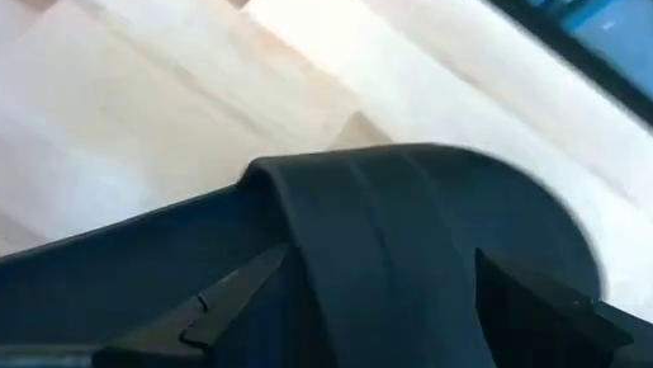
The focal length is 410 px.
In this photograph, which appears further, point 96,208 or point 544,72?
point 544,72

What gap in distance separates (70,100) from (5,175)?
0.127ft

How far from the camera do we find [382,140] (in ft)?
0.670

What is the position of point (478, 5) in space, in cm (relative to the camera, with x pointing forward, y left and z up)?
(23.6, -8.9, 10.4)

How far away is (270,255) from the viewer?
0.319 ft

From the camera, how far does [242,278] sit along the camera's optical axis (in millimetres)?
83

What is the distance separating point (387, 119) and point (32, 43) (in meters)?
0.161

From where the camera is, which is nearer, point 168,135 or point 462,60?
point 168,135

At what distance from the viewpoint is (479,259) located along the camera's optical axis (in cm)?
9.8

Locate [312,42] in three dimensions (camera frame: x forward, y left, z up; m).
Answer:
(0.209, 0.007, 0.071)

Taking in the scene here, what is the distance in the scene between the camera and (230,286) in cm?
8.0

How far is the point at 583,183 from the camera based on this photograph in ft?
0.728

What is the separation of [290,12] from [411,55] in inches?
2.61

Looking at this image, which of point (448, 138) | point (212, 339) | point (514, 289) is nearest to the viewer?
point (212, 339)

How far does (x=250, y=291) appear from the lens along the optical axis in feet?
0.251

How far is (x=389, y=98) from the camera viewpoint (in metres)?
0.211

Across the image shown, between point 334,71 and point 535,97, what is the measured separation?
0.118 meters

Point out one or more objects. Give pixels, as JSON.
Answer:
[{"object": "strap", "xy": [381, 255]}]
